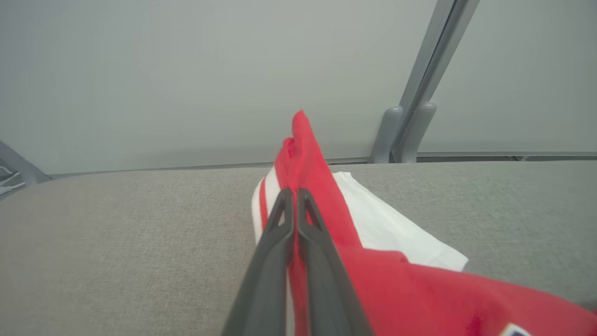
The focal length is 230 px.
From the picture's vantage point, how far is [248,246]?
0.634ft

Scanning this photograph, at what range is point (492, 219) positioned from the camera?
20.4 centimetres

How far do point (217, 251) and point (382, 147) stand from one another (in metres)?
0.484

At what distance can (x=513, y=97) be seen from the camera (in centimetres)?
47.7

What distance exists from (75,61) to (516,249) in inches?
24.92

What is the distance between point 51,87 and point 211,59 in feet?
1.024

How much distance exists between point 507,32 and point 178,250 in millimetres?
571

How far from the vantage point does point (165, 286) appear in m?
0.174

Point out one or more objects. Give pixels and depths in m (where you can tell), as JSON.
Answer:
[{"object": "garment", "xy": [304, 149]}, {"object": "grey metal post", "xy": [413, 125], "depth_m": 0.534}]

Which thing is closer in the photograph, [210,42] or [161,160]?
[210,42]

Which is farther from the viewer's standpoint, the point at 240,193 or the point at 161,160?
the point at 161,160

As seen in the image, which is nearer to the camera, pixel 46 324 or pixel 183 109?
pixel 46 324

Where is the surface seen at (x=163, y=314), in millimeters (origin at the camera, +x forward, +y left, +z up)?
(161, 94, -102)

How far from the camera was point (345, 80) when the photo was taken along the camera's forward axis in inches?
17.24

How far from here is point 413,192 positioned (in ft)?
0.752

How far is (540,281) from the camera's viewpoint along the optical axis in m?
0.167

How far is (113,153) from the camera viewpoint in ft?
1.846

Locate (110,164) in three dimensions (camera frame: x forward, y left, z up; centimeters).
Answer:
(58.4, 47.7, 0.8)
